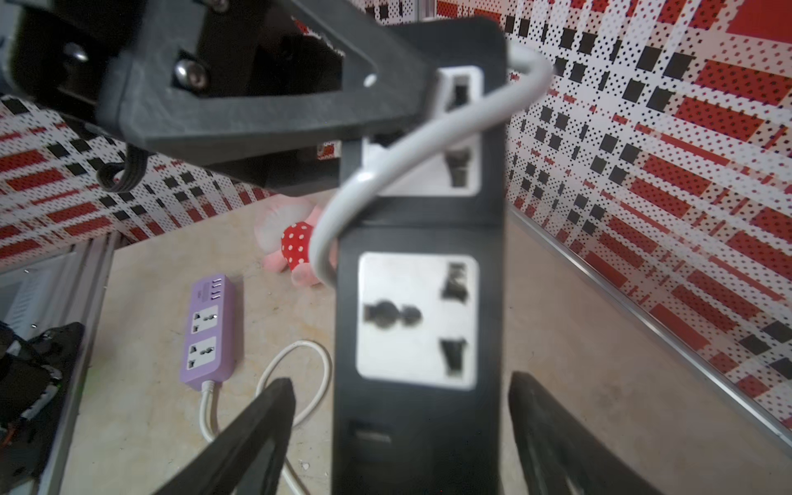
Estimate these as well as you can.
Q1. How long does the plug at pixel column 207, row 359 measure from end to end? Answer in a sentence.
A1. The length of the plug at pixel column 207, row 359 is about 15.4 centimeters.

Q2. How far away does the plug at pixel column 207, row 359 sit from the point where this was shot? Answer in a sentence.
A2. In this image, the depth of the plug at pixel column 207, row 359 is roughly 35.8 centimeters.

